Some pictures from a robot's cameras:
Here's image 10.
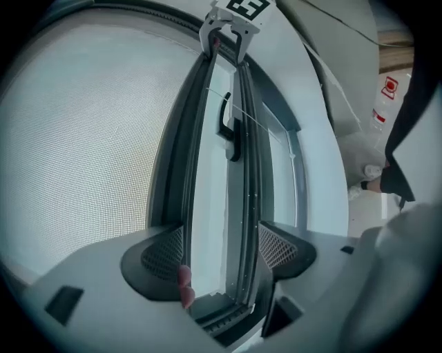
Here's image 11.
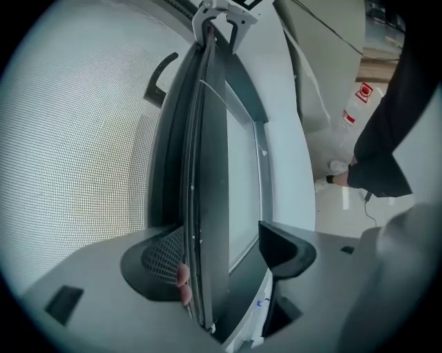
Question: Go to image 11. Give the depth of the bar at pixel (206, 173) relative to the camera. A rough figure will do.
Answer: I'd say 0.12 m.

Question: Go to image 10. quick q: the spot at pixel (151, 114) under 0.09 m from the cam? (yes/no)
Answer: no

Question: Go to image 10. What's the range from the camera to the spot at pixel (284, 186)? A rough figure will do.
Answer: It's 0.55 m away.

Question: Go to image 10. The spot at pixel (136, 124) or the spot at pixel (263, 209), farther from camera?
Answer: The spot at pixel (263, 209), I'd say.

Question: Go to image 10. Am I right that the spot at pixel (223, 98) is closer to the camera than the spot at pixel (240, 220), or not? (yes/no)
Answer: no

